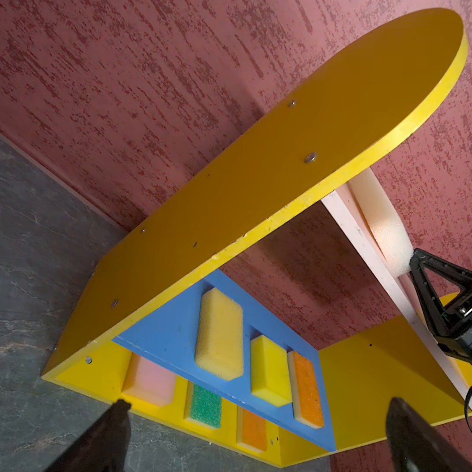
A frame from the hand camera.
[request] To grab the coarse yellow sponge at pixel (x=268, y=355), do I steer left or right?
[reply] right
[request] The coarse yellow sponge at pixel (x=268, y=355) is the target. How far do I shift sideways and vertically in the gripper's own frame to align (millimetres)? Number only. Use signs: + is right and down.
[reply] [21, 278]
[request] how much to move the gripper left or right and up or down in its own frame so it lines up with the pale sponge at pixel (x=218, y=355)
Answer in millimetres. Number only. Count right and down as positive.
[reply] [-48, 209]
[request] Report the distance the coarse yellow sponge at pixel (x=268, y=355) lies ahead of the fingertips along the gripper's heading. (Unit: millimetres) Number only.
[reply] 297
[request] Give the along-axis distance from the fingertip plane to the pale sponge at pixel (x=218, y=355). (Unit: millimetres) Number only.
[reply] 231
